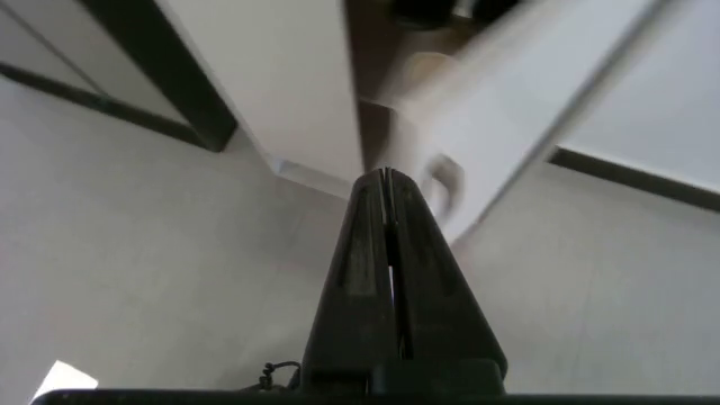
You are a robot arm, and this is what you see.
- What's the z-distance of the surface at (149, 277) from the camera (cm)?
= 98.3
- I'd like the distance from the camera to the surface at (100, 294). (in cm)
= 98.6
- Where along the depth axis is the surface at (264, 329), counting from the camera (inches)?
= 36.2
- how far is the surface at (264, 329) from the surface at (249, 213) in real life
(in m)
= 0.305
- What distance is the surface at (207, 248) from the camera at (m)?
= 0.986
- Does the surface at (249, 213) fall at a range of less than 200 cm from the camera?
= yes
